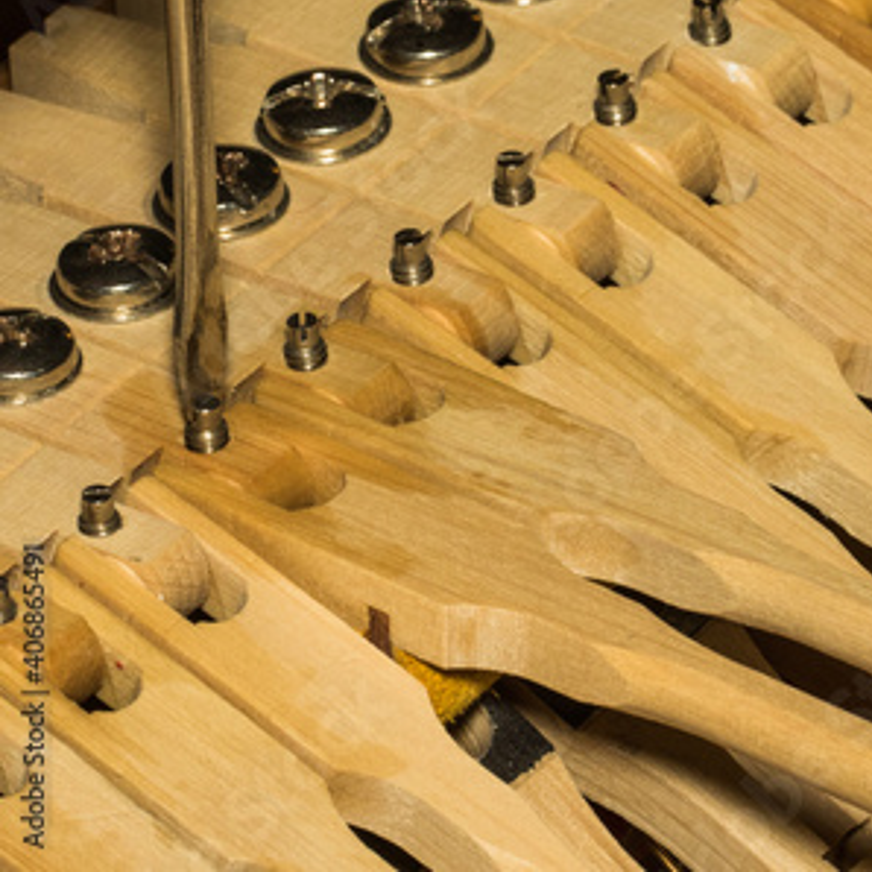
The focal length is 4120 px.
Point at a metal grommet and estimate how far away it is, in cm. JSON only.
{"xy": [323, 115], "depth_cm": 31.4}
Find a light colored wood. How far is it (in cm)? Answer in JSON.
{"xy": [598, 648], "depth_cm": 27.7}
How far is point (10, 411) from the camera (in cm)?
29.0
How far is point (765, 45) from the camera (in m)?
0.326
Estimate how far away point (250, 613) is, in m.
0.278
